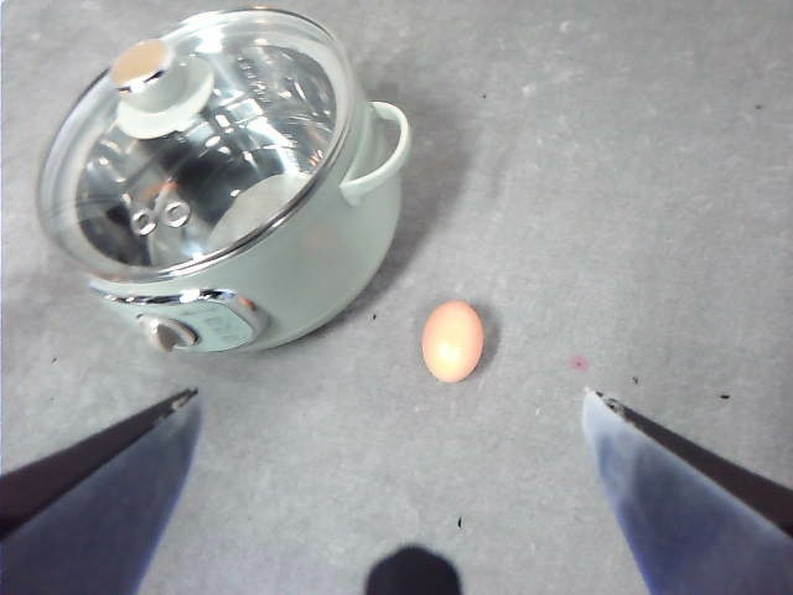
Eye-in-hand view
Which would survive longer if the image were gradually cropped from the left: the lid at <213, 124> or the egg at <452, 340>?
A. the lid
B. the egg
B
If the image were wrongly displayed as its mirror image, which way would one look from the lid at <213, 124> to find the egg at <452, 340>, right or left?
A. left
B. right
A
